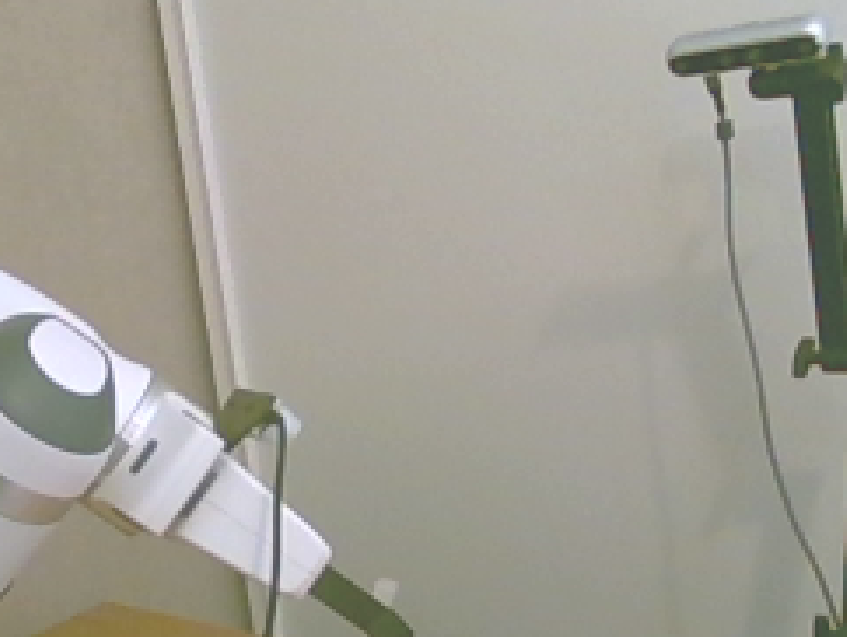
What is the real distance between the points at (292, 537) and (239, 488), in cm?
3.8
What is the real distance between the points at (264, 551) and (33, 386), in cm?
15.4
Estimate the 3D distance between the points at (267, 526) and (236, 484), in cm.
2.8
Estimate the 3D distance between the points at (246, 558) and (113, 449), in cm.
10.1
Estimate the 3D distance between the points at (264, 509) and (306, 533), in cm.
2.6
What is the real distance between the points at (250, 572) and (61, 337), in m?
0.16
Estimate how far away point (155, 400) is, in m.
0.78
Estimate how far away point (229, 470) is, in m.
0.73
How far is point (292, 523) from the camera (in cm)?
73.3
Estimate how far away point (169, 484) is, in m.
0.73
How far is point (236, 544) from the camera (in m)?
0.73
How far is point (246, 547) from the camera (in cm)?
73.0
